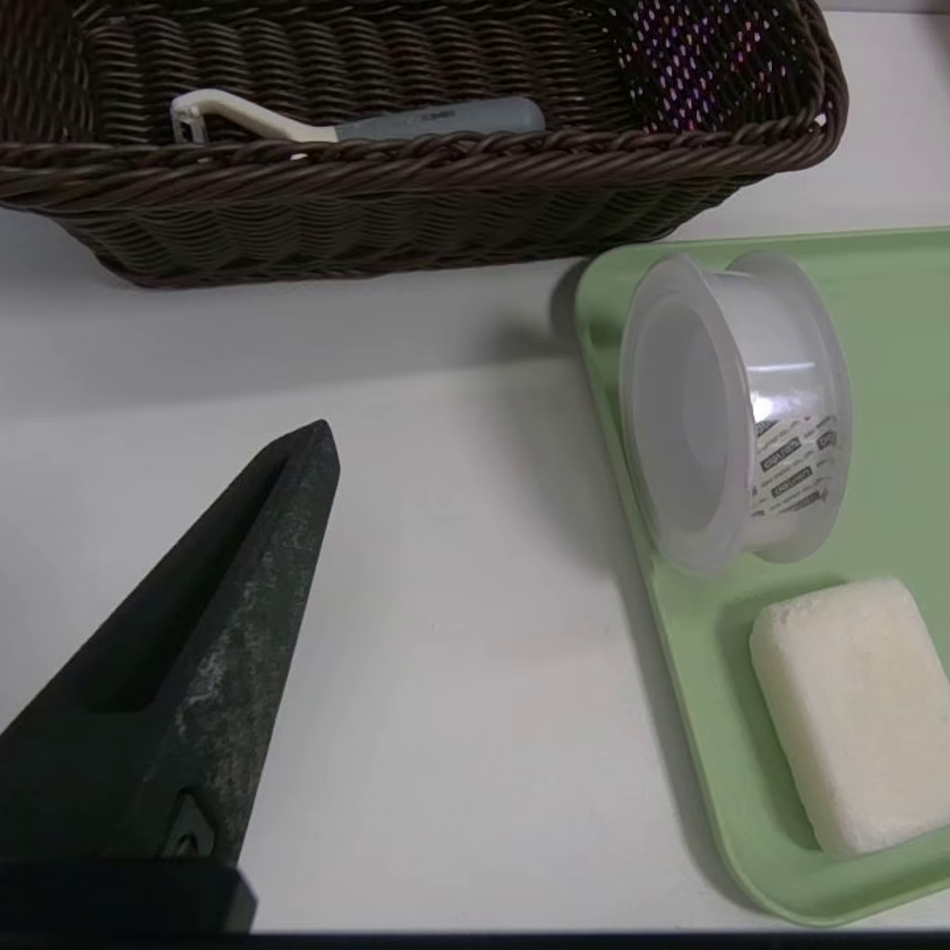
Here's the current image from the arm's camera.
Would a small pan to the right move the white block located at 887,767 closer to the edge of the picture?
no
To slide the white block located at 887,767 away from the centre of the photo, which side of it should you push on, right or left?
left
